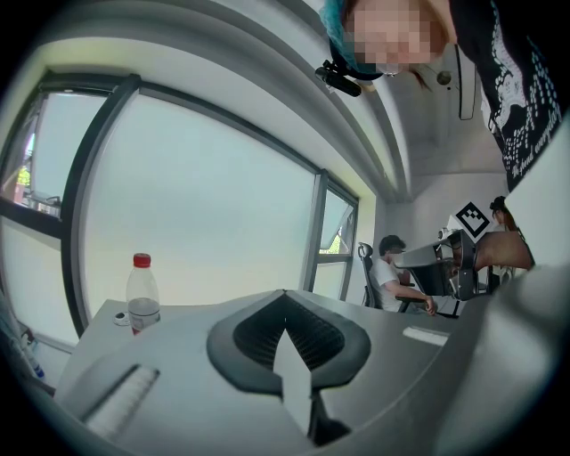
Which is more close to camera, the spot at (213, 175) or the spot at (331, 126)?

The spot at (213, 175), I think.

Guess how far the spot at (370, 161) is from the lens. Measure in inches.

About 49.5 inches from the camera.

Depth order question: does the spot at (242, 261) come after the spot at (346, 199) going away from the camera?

no

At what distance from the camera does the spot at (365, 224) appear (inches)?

65.9 inches from the camera.

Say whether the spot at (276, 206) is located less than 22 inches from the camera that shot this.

no

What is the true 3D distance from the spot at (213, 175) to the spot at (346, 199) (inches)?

Around 61.0 inches.

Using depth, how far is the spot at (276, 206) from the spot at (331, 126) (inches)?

32.1 inches or so.

